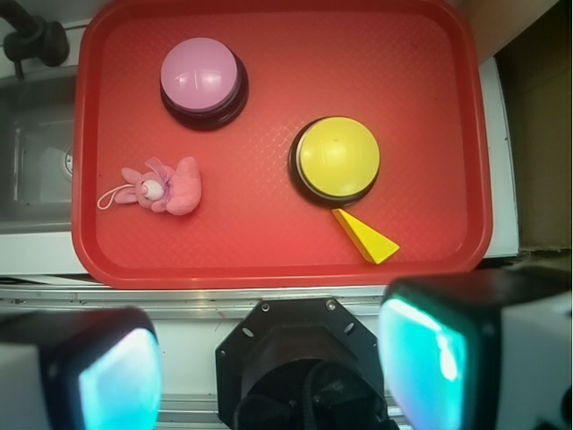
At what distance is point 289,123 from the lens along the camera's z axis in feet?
0.963

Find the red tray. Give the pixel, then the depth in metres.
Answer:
(268, 261), 0.287 metres

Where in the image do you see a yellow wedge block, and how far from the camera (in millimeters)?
[365,237], 273 millimeters

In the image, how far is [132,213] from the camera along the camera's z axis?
288mm

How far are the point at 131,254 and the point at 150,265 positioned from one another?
0.88 inches

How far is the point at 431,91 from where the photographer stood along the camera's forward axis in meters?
0.296

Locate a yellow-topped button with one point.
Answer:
(337, 159)

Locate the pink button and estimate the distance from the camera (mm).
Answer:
(203, 80), 259 mm

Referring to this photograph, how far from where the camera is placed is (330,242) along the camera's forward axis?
0.288 meters

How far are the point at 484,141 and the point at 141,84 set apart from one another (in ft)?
1.153

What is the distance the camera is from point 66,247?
29.2cm

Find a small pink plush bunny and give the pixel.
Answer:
(163, 186)

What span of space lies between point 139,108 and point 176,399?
0.294m

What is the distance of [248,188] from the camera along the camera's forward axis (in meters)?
0.290

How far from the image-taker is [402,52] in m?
0.298

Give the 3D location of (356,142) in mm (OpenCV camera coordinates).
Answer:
(74, -67, 258)

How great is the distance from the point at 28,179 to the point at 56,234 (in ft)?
0.254

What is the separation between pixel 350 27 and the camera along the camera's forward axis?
29.9 cm

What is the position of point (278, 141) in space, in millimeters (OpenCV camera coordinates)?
(7, -76, 293)
